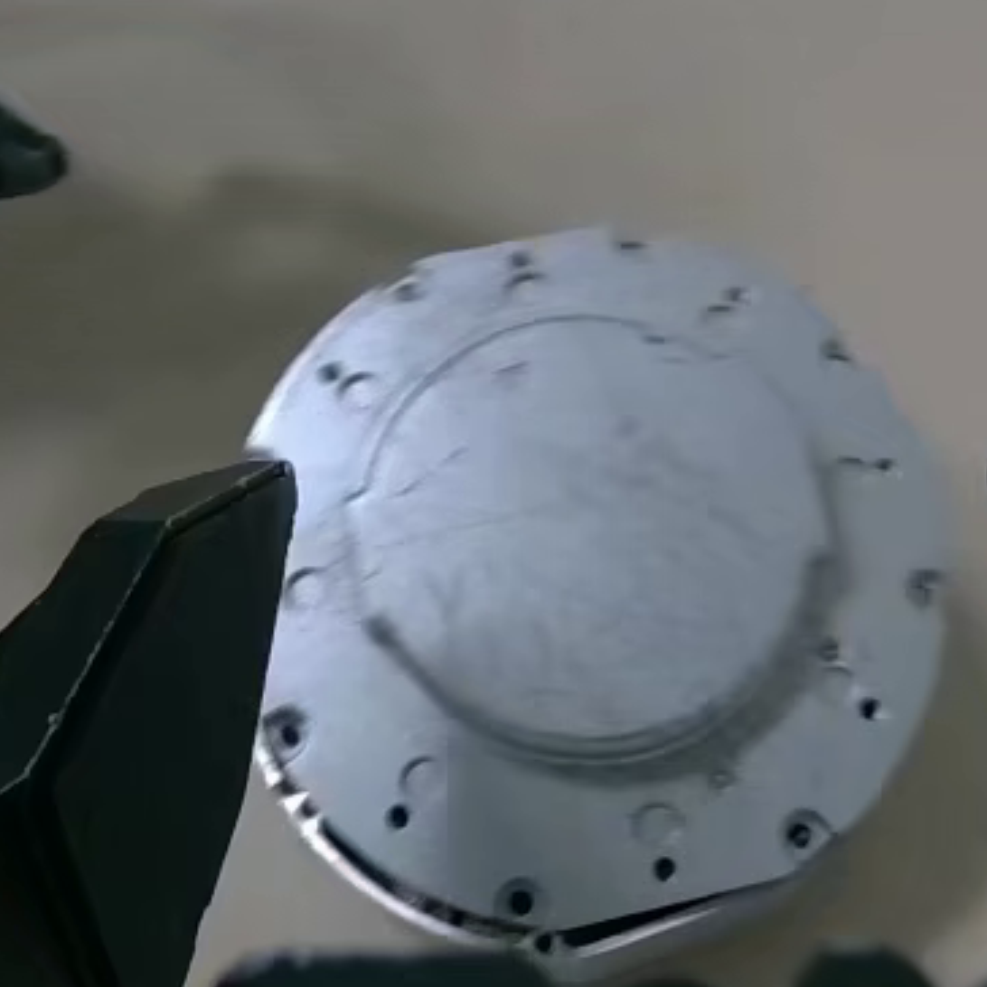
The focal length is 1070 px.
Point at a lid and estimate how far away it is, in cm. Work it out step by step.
Position in the image: (603, 538)
Opposite edges: (593, 231), (612, 968)
Apparent span = sqrt((612 - 593)**2 + (968 - 231)**2) = 737 px
Real span ~ 9.3 cm
Distance = focal length * real span / apparent span = 1070 * 9.3 / 737 = 13.5 cm
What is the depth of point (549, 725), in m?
0.12
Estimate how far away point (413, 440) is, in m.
0.14
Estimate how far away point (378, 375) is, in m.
0.14
